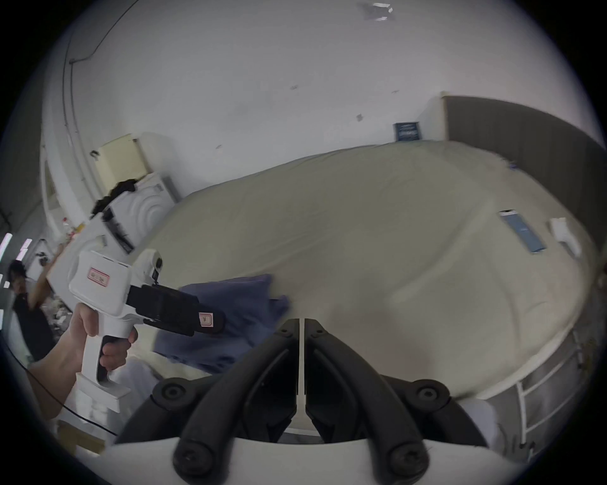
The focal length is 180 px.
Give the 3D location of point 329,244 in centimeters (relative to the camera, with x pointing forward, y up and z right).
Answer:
(34.8, -0.2, 5.0)

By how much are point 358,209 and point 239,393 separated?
41.8 centimetres

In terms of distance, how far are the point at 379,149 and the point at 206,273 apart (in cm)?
92.9

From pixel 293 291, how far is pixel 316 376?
0.21 m

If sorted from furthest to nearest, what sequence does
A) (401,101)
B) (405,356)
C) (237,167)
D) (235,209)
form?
(237,167) > (401,101) > (235,209) > (405,356)

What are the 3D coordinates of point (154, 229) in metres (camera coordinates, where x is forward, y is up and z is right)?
(0.903, 0.088, -0.969)

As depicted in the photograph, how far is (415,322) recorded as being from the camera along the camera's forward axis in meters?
0.19

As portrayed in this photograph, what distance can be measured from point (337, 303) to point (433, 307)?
13.9cm

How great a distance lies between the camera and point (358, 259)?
11.78 inches

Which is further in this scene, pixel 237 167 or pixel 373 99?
pixel 237 167

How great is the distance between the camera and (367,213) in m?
0.39

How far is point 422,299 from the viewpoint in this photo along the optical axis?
20.8cm

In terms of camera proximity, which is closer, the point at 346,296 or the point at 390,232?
the point at 346,296

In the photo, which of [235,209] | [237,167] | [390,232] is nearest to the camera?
[390,232]

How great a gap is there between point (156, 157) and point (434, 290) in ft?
6.38

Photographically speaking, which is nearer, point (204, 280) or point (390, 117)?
point (204, 280)

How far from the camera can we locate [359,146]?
0.94m

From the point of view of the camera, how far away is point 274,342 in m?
0.08

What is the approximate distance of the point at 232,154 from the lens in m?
1.12

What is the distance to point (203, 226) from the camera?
611mm

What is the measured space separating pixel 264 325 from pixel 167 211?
1.47 m

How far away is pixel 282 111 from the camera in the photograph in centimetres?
92.1

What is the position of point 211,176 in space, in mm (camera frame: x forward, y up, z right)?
(1242, 524, -722)
